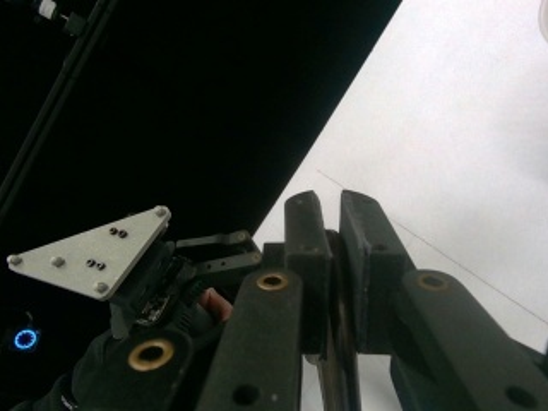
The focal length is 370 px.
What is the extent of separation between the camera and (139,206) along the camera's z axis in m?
1.118

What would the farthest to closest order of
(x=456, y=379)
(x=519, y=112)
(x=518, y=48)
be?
1. (x=518, y=48)
2. (x=519, y=112)
3. (x=456, y=379)

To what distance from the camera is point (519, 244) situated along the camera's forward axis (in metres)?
0.227

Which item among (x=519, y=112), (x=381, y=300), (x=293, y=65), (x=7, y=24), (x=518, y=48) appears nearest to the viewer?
(x=381, y=300)

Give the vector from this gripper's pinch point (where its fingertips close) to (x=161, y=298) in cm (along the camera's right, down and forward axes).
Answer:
(-8.7, 5.4, 13.3)

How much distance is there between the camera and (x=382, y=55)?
46.5 centimetres

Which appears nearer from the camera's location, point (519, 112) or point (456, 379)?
point (456, 379)

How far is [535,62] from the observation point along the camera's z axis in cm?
27.4

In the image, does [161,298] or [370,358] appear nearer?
[161,298]

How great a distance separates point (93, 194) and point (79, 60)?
34.7 cm

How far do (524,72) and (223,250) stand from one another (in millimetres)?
268

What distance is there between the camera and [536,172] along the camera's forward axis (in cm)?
23.7

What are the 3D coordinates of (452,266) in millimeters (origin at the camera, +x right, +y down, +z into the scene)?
(128, 44, 260)

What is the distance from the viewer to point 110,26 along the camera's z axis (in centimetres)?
95.1

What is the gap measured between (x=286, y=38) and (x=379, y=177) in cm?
88.3

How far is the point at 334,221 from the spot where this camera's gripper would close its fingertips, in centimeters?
29.5

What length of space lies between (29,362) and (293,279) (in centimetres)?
134.5

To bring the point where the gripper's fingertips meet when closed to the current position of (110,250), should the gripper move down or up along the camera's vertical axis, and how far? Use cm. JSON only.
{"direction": "down", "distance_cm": 2.0}

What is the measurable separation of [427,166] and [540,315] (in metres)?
0.156

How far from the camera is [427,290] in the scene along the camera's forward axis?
6.8 centimetres

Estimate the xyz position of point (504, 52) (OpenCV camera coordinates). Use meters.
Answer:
(0.196, -0.130, 0.304)

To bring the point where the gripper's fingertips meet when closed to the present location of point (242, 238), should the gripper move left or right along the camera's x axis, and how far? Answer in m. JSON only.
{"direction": "left", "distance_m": 0.037}

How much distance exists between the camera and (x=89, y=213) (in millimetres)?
1067

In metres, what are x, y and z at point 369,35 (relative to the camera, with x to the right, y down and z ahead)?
(0.312, -0.557, 1.197)

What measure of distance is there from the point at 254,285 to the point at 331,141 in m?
0.429

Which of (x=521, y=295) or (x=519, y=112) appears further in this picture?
(x=519, y=112)

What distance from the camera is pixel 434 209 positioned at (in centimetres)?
29.6
